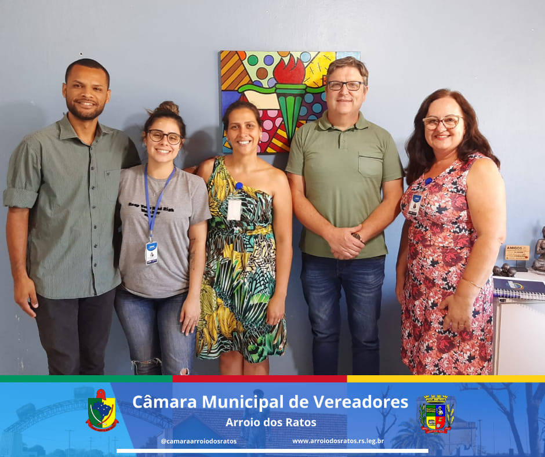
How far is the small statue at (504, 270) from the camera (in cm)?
256.4
